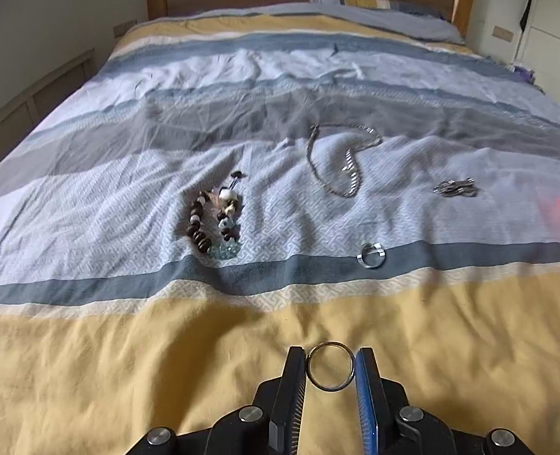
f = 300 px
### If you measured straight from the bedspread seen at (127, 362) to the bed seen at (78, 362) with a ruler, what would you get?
Roughly 4.6cm

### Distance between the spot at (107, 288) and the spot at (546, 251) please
Roughly 39.3cm

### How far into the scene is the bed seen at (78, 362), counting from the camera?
Roughly 16.2cm

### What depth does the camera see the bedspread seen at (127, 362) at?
Roughly 16.2cm

